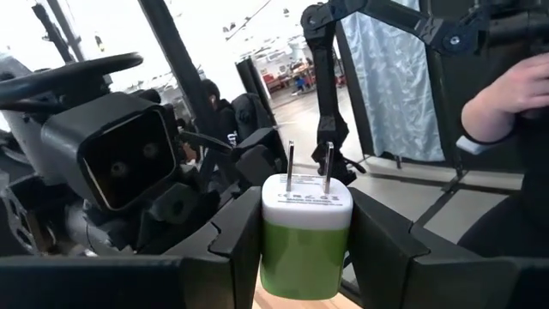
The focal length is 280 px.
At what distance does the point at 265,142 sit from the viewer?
191 millimetres

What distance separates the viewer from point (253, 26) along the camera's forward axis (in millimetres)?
4184

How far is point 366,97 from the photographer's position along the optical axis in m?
2.678

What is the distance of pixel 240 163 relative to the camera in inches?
6.58

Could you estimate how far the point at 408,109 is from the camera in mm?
2293

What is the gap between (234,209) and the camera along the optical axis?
83 millimetres

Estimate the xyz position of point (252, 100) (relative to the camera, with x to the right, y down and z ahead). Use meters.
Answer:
(-0.168, -0.402, 2.000)

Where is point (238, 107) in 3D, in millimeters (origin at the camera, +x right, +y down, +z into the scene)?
(-262, -347, 1964)

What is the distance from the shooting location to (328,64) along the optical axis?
60.9cm

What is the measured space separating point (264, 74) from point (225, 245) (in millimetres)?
4612

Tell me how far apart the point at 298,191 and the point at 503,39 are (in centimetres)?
50.7

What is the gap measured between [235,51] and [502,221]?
403.7 centimetres

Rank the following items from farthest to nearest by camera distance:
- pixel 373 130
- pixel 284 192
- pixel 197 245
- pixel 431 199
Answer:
pixel 373 130, pixel 431 199, pixel 284 192, pixel 197 245

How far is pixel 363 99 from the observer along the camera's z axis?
2.738 metres

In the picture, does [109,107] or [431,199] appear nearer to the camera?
[109,107]

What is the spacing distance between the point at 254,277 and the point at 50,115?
14.9 centimetres

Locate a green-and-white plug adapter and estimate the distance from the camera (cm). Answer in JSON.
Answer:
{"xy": [305, 236], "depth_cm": 8.9}

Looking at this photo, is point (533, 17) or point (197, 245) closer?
point (197, 245)
